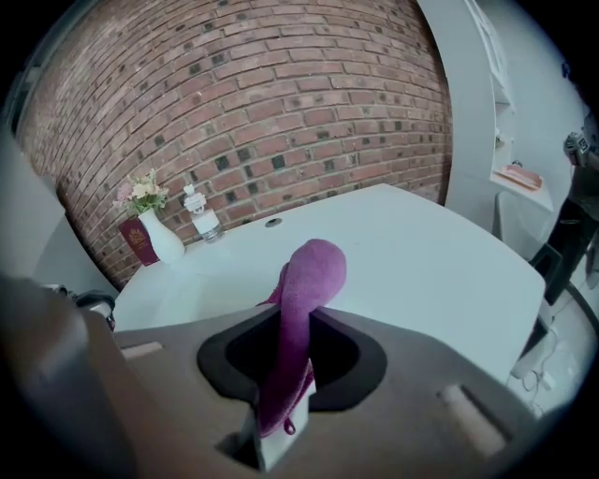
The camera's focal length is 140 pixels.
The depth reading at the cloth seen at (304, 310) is 91 millimeters.
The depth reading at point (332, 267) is 112 millimeters.
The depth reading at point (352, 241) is 290 millimeters.
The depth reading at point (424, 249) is 212 millimeters.
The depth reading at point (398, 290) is 174 millimeters.
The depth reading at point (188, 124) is 320 millimeters.
